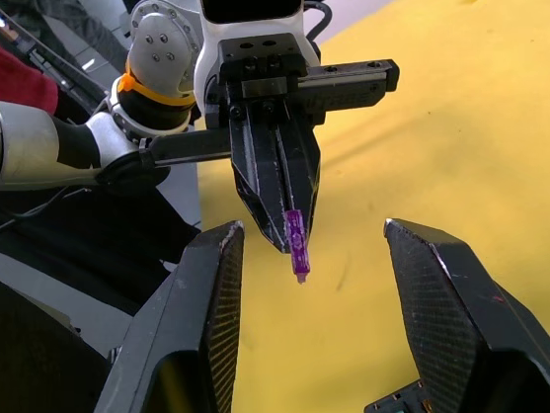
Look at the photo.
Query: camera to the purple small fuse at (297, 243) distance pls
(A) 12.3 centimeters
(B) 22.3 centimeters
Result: (A) 12.3 centimeters
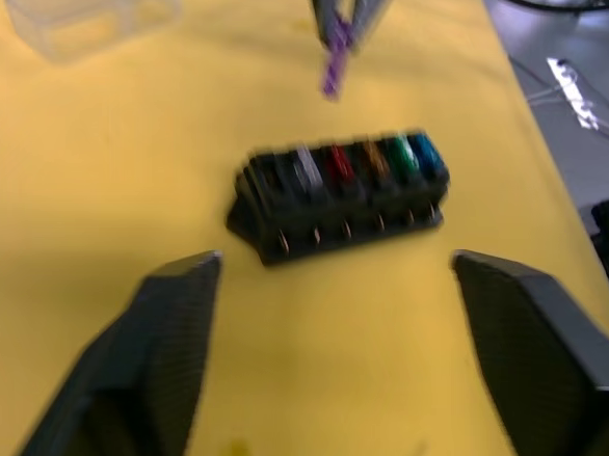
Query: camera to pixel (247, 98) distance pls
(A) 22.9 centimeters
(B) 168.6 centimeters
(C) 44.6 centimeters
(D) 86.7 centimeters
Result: (A) 22.9 centimeters
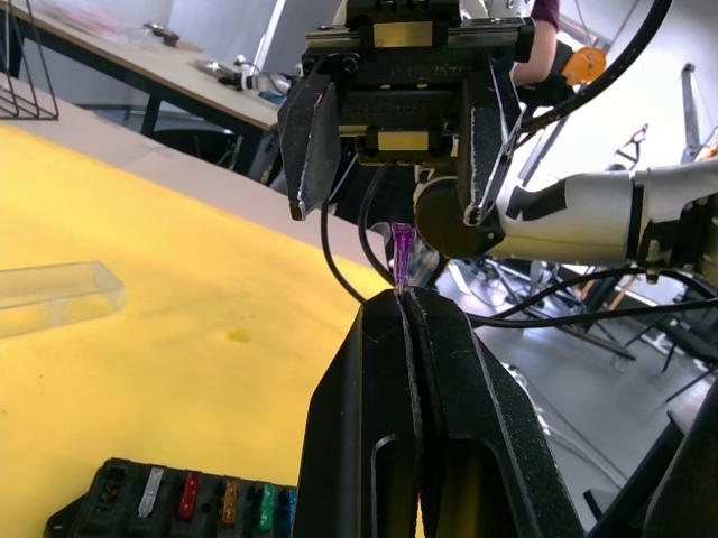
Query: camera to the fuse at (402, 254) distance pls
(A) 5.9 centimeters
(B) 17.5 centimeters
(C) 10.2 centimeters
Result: (C) 10.2 centimeters
